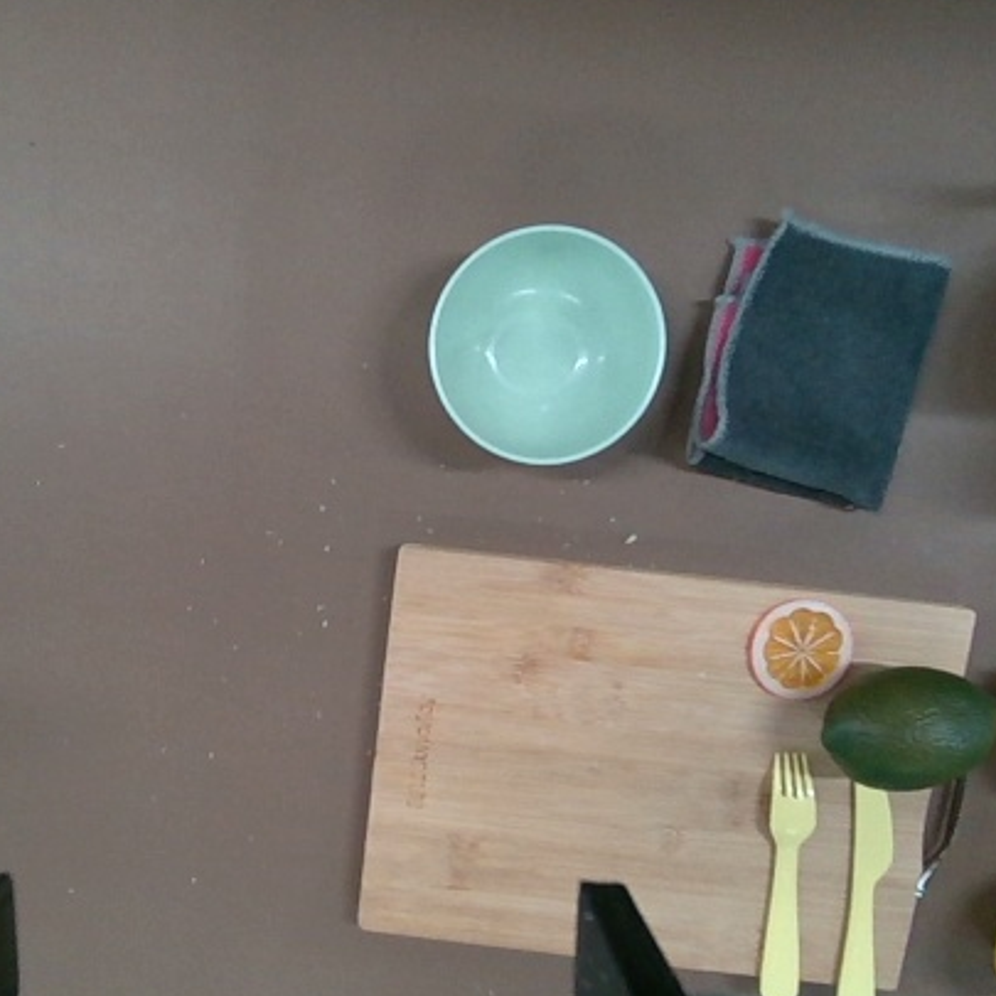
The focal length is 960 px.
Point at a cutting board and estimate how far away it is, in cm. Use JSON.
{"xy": [584, 731], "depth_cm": 55.3}
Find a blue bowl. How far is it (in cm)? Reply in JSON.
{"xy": [549, 330], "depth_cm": 52.0}
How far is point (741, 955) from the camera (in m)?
0.568
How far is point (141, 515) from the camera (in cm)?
56.1
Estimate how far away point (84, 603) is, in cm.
57.0
